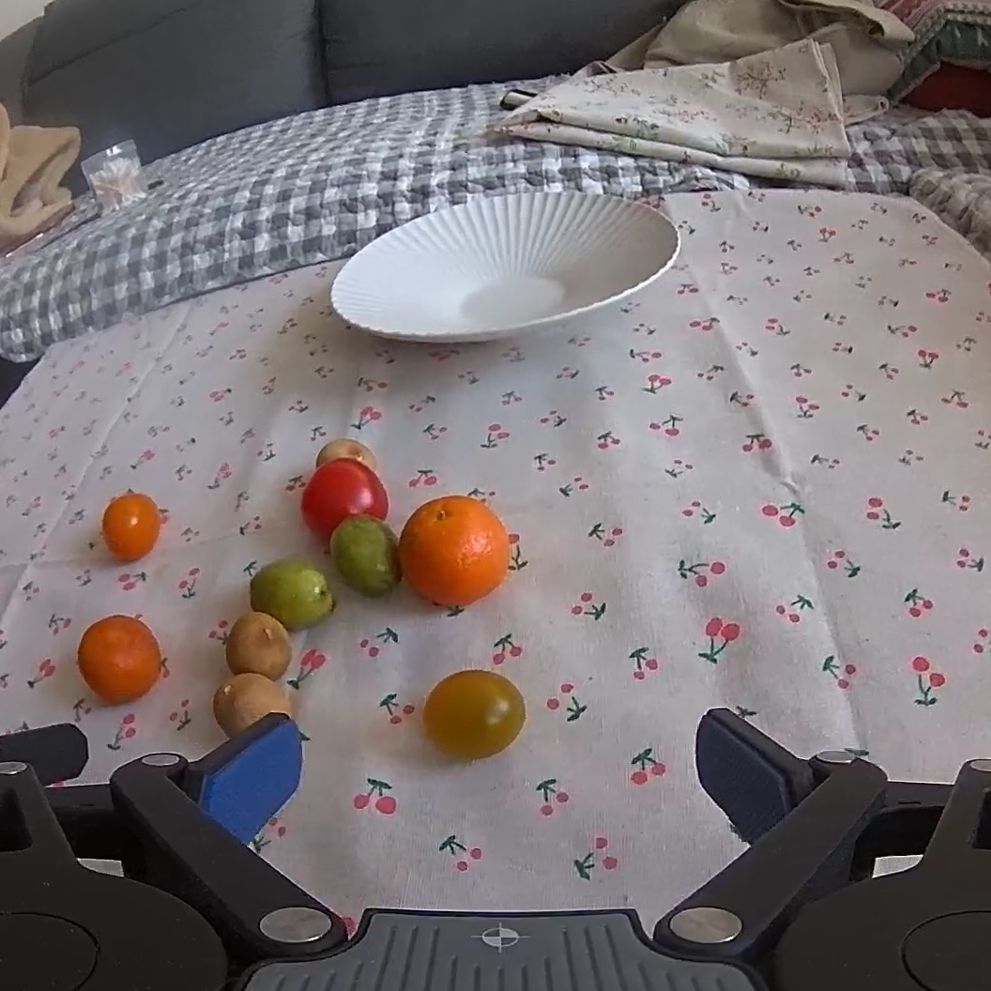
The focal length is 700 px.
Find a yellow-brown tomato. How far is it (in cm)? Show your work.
Location: (475, 711)
Edge pixels: (439, 681), (506, 748)
Size in pixels = √((506 - 439)² + (748 - 681)²) = 95 px
True size ≈ 3.0 cm
Depth = focal length × true size / size in pixels = 700 × 3.0 / 95 = 22.1 cm
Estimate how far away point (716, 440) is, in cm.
30.9
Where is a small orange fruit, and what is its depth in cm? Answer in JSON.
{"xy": [130, 525], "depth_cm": 31.6}
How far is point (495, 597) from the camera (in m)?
0.27
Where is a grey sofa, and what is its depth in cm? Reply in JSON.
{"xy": [481, 6], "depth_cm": 75.7}
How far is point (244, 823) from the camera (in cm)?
9.8
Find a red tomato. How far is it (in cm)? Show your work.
Location: (343, 496)
Edge pixels: (301, 509), (380, 481)
Size in pixels = √((380 - 301)² + (509 - 481)²) = 84 px
True size ≈ 3.7 cm
Depth = focal length × true size / size in pixels = 700 × 3.7 / 84 = 30.8 cm
